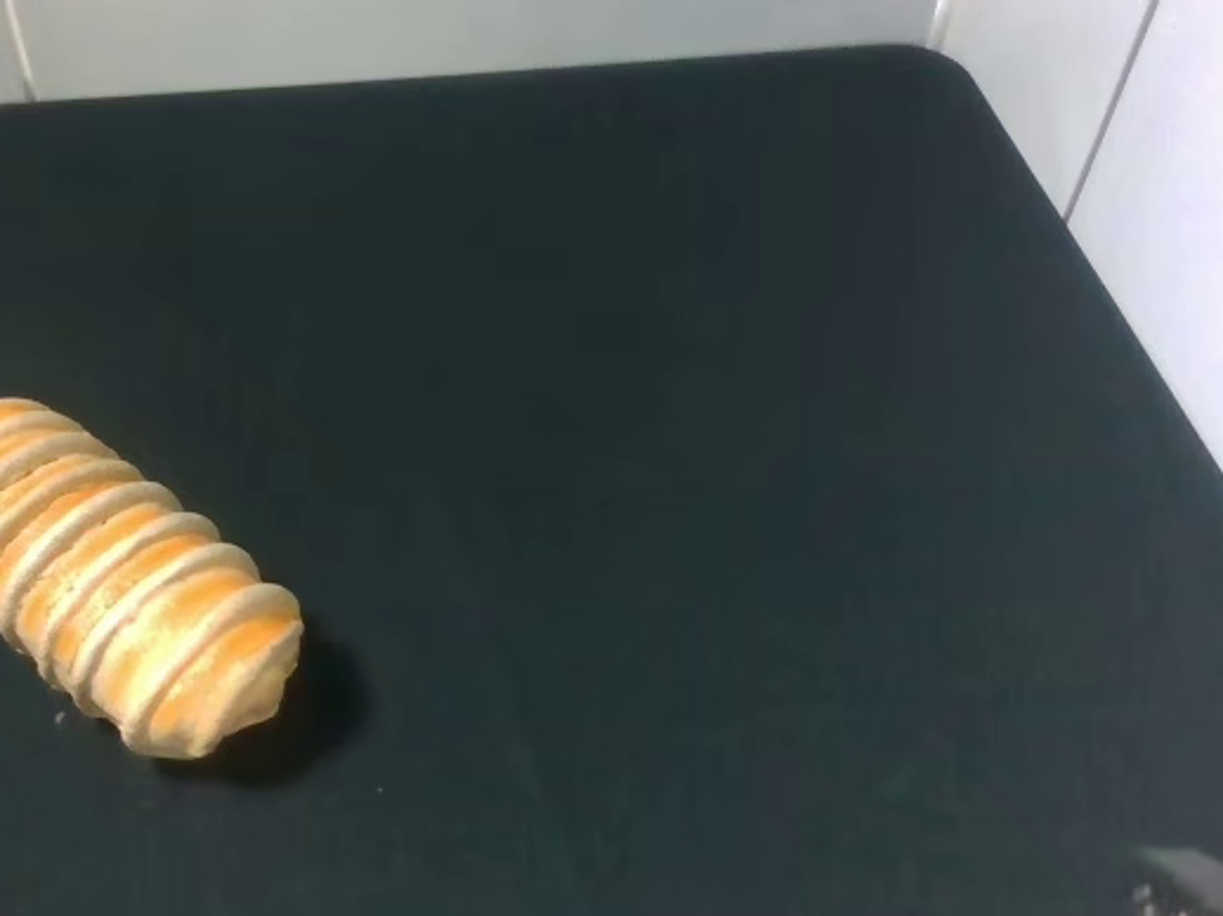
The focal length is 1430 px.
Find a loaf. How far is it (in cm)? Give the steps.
Location: (152, 619)
Edge pixels: (29, 653), (166, 491)
Size in pixels = √((166 - 29)² + (653 - 491)²) = 212 px
Actual size ≈ 6.2 cm
Distance from the camera = focal length · actual size / size in pixels = 1430 · 6.2 / 212 = 41.8 cm
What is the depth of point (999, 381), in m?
0.54
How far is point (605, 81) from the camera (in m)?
0.67
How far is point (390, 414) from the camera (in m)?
0.52
